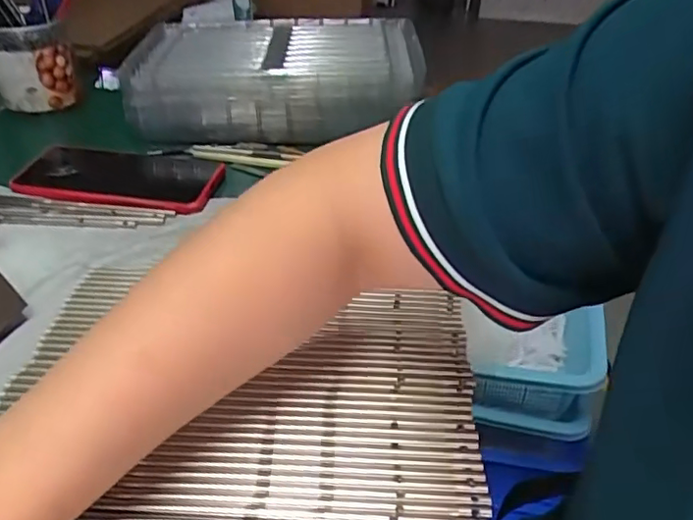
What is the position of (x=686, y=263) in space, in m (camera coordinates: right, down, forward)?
(0.103, 0.001, 0.181)

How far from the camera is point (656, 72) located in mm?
183

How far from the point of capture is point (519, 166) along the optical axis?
0.221 m

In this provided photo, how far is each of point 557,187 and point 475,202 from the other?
31 millimetres

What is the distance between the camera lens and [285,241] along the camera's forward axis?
265mm

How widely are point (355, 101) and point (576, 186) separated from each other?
36.5 cm

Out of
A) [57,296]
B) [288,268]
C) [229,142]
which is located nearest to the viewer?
[288,268]

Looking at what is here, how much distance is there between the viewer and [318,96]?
1.787 feet

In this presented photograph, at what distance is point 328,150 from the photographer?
28.8 cm

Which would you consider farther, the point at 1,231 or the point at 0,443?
the point at 1,231

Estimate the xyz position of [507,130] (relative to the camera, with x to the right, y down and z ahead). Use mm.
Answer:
(60, -49, 225)

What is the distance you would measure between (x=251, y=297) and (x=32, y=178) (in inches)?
19.22

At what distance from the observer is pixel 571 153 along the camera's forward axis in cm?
21.0

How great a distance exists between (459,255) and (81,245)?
0.303 metres

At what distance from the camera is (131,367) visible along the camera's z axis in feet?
0.773

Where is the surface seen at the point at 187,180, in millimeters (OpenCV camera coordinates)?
(-158, -80, 596)

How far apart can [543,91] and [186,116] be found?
1.341ft

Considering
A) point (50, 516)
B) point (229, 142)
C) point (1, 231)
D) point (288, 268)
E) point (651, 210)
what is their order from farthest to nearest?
1. point (229, 142)
2. point (1, 231)
3. point (288, 268)
4. point (50, 516)
5. point (651, 210)

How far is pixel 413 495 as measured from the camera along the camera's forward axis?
279mm

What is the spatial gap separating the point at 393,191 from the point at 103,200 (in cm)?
30.9

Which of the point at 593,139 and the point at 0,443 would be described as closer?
the point at 593,139

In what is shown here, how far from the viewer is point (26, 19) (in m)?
0.591

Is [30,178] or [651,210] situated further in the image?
[30,178]
